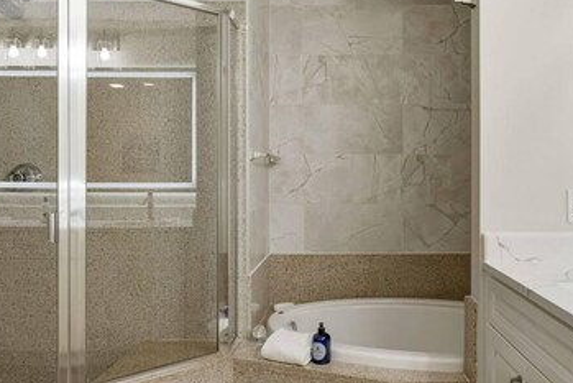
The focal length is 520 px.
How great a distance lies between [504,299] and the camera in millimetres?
1602

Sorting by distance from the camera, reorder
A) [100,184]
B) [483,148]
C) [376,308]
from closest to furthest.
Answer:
[483,148], [100,184], [376,308]

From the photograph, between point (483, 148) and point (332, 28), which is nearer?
point (483, 148)

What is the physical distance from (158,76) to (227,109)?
0.35 m

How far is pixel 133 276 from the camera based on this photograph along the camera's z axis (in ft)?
7.27

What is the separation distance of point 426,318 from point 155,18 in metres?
2.03

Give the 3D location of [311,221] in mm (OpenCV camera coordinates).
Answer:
(157, 174, 3072)

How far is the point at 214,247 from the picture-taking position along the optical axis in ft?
7.95

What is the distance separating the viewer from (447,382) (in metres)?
1.89

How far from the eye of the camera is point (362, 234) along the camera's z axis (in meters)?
3.04

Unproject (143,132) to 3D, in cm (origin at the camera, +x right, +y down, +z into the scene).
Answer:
(-58, -25, 222)

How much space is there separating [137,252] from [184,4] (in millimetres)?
1074

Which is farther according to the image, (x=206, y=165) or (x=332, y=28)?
(x=332, y=28)

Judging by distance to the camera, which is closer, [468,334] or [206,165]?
[468,334]

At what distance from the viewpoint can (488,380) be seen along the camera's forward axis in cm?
174

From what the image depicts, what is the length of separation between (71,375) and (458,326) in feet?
6.16

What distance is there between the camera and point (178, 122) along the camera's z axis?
2288 mm

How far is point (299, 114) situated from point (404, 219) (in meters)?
0.88

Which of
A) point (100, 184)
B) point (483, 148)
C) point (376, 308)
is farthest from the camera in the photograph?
point (376, 308)

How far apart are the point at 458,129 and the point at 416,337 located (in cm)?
123

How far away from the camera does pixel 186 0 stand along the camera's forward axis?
7.46 ft

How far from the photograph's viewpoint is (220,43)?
242 centimetres

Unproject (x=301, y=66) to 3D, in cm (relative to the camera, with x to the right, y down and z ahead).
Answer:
(10, -74, 306)
